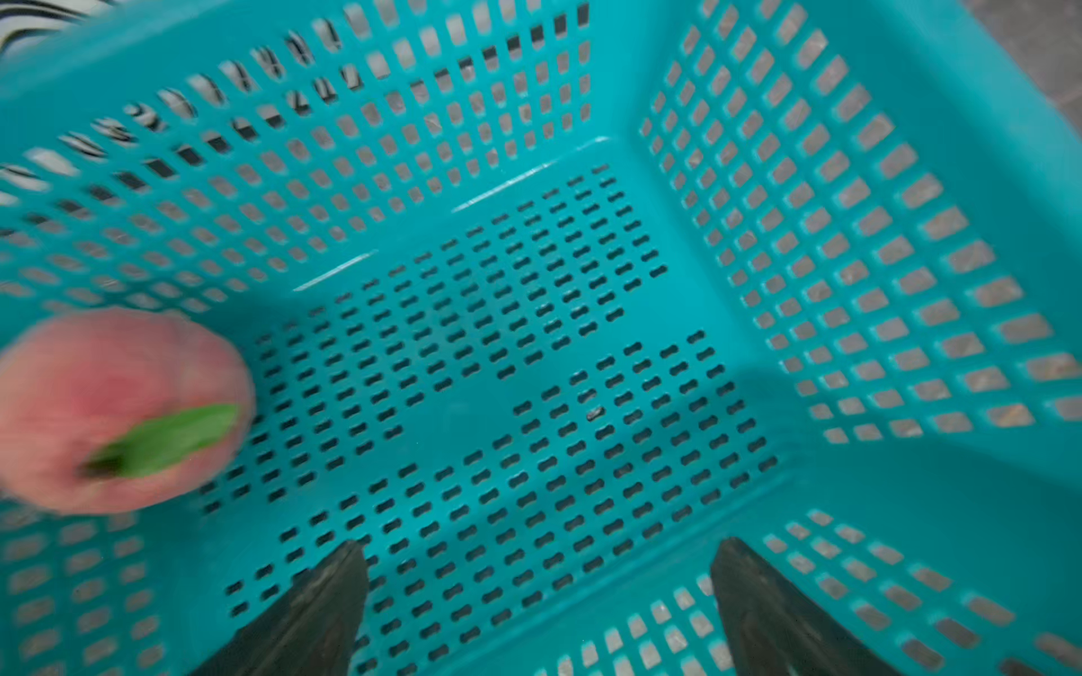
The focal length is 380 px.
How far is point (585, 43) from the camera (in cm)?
16.7
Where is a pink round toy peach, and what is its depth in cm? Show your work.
Pixel: (117, 410)
Edge pixels: (127, 309), (127, 512)
Apparent size = 512 − 309 = 203 px
True size ≈ 7.4 cm
Distance from the camera = focal length × true size ÷ apparent size = 380 × 7.4 ÷ 203 = 13.9 cm
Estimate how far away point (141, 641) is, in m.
0.144
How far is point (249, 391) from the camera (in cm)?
17.4
